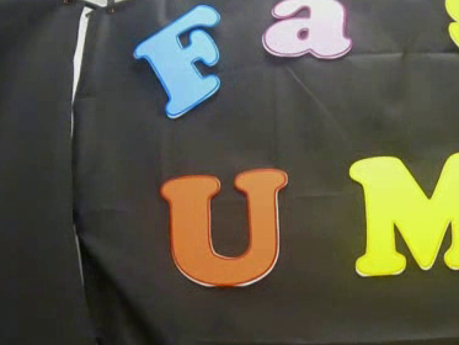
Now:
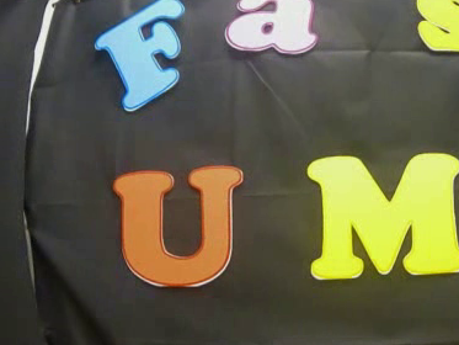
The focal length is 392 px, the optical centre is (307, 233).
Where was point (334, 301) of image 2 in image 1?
[378, 297]
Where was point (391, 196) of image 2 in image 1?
[431, 194]
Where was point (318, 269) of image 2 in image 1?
[362, 266]
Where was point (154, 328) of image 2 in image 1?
[204, 327]
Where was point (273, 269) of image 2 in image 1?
[319, 267]
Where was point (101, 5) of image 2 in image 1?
[135, 14]
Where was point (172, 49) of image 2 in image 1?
[211, 57]
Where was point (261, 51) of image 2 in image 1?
[299, 56]
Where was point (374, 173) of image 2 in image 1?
[414, 172]
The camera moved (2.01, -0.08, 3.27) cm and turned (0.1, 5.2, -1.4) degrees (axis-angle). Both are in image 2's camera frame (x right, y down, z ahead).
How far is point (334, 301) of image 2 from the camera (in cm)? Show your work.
Same point in image 1: (378, 297)
Lens distortion: too large to triangulate
Depth by eye ≈ 77.3 cm
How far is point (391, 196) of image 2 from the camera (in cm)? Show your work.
Same point in image 1: (431, 194)
Lens distortion: too large to triangulate
Depth by eye ≈ 78.0 cm
